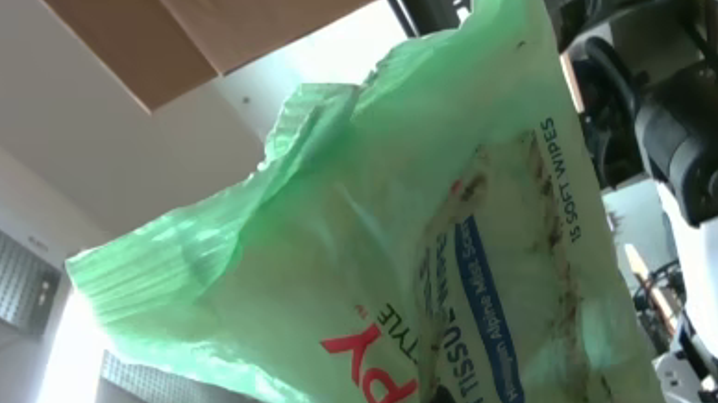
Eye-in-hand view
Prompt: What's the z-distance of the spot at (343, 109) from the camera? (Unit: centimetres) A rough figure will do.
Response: 8 centimetres

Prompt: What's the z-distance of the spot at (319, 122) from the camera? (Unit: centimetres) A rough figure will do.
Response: 8 centimetres

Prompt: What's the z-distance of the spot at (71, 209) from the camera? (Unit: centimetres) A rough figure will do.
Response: 250 centimetres

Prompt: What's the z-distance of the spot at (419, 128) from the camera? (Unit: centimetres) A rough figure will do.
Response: 8 centimetres

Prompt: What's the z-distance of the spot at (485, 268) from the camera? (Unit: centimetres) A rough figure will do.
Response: 10 centimetres

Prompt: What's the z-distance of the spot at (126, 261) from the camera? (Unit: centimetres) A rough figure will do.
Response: 8 centimetres

